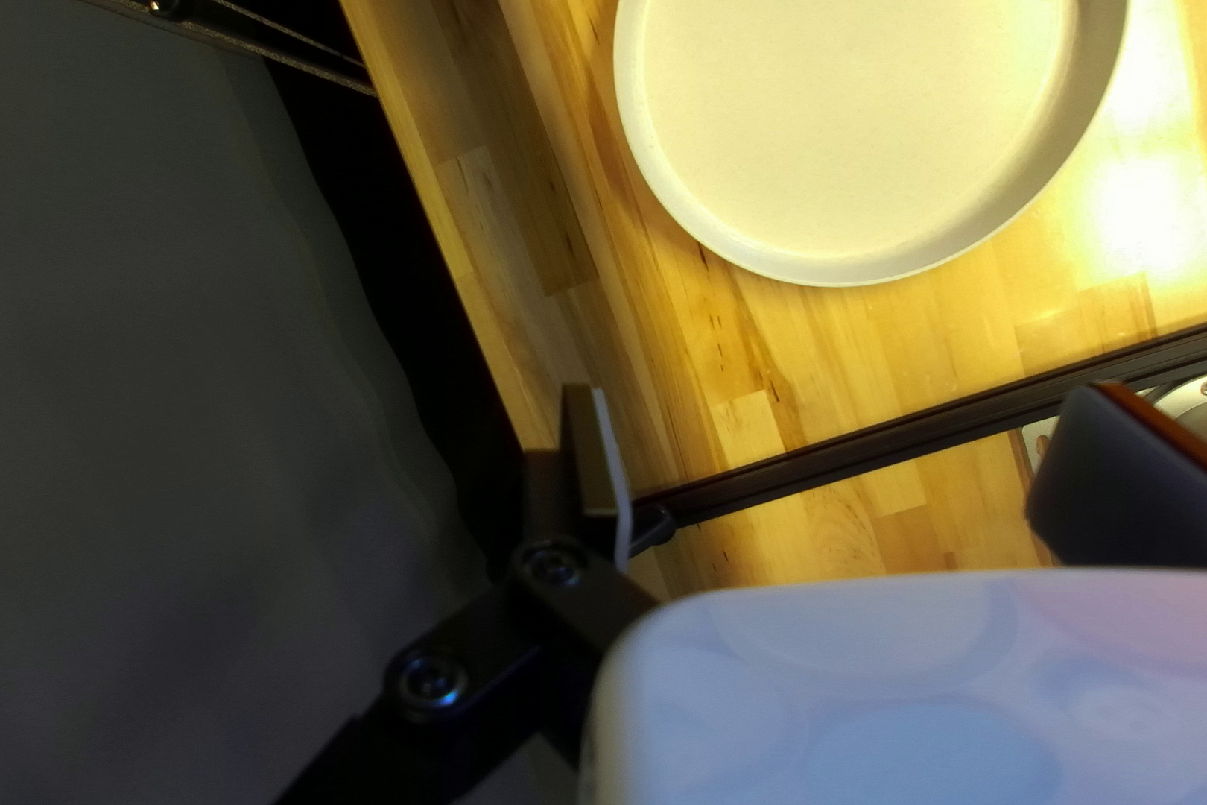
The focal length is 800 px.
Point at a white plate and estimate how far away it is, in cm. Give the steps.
Location: (828, 135)
Edges: (628, 143), (1076, 143)
Size in pixels = 1076 - 628 = 448 px
True size ≈ 22.6 cm
Depth = focal length × true size / size in pixels = 800 × 22.6 / 448 = 40.4 cm
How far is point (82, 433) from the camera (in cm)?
38.0
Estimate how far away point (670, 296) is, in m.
0.474
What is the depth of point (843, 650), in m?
0.072
